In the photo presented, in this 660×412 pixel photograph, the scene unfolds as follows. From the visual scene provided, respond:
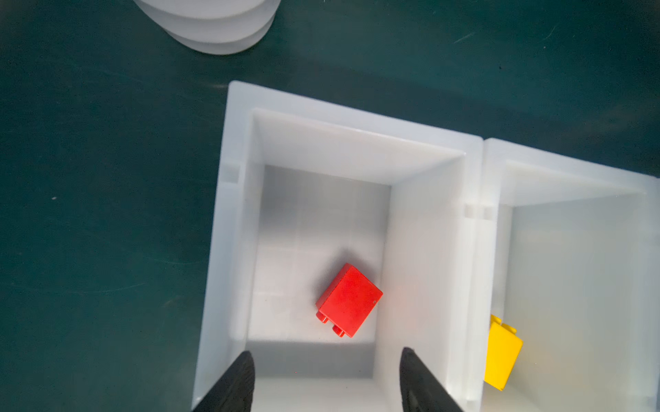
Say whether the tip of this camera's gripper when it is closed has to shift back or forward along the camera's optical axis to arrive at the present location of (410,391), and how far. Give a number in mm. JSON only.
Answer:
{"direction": "back", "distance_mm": 18}

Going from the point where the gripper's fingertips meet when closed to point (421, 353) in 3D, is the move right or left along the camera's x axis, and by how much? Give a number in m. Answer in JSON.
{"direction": "right", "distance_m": 0.055}

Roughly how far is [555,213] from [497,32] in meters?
0.16

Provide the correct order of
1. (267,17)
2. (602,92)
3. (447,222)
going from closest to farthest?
(447,222) < (267,17) < (602,92)

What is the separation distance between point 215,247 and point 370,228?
0.397 ft

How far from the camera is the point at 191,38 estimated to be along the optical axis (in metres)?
0.14

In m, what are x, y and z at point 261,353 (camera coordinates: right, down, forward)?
(-0.046, 0.087, 0.168)

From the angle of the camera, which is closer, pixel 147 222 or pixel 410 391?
pixel 410 391

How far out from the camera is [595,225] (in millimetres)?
148

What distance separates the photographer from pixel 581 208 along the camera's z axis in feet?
0.52

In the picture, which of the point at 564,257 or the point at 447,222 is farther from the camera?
the point at 564,257

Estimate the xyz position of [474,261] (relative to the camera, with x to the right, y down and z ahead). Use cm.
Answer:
(7.3, 1.7, 11.3)

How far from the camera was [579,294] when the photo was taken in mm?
152

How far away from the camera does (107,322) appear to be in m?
0.15

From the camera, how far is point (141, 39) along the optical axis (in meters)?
0.16

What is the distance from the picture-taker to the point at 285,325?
17.1 centimetres

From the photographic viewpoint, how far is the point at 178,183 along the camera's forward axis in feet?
0.53

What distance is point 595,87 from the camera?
8.91 inches

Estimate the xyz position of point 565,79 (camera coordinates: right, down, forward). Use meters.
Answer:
(0.228, -0.130, 0.220)

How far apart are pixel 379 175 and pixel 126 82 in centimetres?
18.0

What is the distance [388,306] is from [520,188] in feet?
0.38

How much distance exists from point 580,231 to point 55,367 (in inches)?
13.94

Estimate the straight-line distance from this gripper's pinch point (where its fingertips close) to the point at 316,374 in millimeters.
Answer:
98

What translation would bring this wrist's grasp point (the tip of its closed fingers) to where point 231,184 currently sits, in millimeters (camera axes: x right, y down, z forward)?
(-37, -66, -1)

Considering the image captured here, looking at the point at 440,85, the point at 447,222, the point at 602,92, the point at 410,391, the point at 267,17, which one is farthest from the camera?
the point at 602,92

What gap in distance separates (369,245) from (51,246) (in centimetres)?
21.2

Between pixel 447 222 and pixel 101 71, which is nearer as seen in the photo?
pixel 447 222
